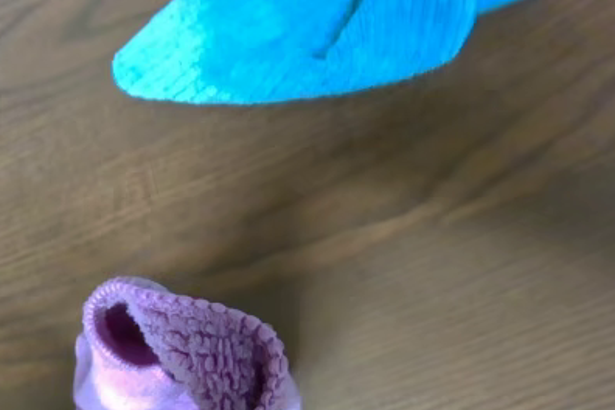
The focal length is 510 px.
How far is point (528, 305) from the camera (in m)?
0.278
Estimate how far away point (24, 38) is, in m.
0.392
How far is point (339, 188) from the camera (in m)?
0.314
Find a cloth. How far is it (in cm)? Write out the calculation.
Position in the image: (224, 50)
Edge pixels: (120, 51), (458, 51)
Apparent size = 458 - 120 = 338 px
Real size ≈ 21.4 cm
Distance = focal length × real size / apparent size = 510 × 21.4 / 338 = 32.3 cm
